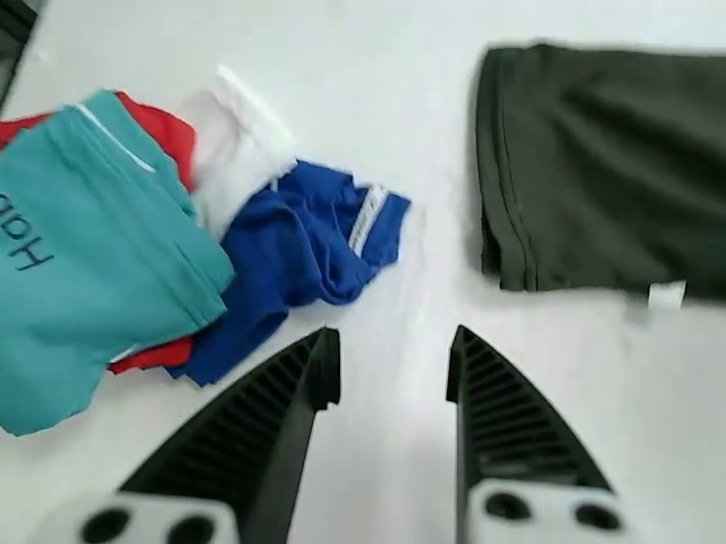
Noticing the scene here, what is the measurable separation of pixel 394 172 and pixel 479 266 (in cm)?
8.5

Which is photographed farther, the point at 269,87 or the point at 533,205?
the point at 269,87

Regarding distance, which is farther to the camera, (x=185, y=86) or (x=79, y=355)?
(x=185, y=86)

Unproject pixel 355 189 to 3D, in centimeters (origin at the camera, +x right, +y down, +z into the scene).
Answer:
(-0.5, -5.3, 33.0)

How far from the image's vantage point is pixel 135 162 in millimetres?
310

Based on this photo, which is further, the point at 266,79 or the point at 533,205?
the point at 266,79

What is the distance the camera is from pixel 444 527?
0.280m

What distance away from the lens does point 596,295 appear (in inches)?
11.32

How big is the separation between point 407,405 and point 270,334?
9.7 centimetres

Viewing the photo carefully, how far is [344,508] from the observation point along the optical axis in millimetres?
296

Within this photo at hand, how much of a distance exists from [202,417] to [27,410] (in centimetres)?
24.5

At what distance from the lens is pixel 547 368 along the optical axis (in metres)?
0.285

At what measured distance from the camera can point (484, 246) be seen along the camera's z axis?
303 millimetres

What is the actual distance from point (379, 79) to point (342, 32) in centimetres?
5.4

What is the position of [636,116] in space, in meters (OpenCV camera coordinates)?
(0.158, -0.090, 0.297)

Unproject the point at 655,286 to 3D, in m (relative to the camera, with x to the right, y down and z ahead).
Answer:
(0.156, 0.008, 0.275)

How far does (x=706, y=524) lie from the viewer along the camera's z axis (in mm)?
249

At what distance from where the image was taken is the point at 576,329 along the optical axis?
0.286 meters

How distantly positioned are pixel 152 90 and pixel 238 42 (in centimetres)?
8.0

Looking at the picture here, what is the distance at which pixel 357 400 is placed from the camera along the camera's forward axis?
1.011 ft

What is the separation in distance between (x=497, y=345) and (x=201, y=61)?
313 millimetres
